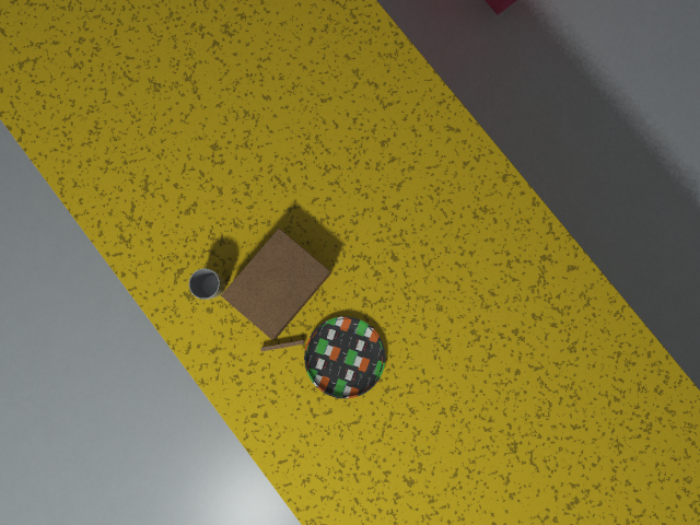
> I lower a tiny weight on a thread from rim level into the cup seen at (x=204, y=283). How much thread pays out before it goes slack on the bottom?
Approximately 7.1 cm.
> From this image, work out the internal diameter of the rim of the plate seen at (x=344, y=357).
Approximately 16.0 cm.
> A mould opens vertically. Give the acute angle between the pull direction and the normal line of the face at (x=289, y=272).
Approximately 0°.
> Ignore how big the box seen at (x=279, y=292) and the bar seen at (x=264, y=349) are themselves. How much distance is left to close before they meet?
Approximately 1.3 cm.
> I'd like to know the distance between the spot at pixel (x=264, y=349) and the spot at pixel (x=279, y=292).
Approximately 13.3 cm.
